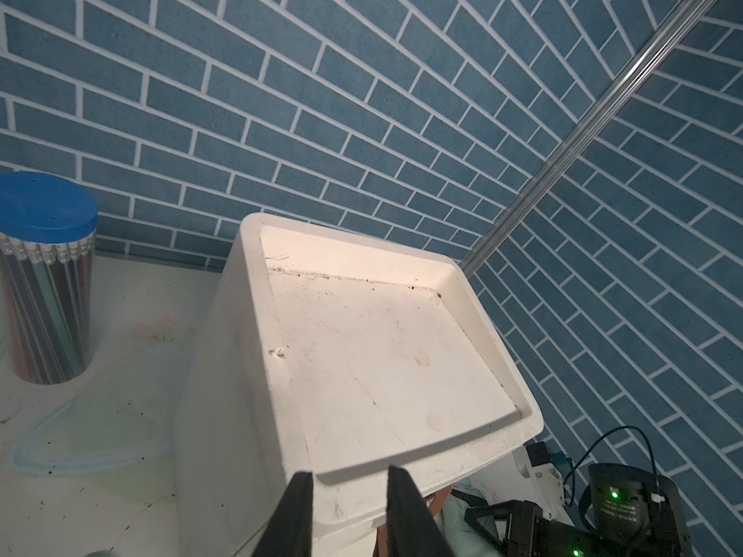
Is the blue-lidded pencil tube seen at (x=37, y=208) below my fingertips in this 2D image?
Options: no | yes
no
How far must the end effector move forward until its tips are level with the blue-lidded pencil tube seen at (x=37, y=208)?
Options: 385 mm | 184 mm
184 mm
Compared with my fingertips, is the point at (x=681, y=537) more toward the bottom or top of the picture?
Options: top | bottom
bottom
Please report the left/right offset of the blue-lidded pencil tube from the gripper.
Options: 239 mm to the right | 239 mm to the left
239 mm to the left
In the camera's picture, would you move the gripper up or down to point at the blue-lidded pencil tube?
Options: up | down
up
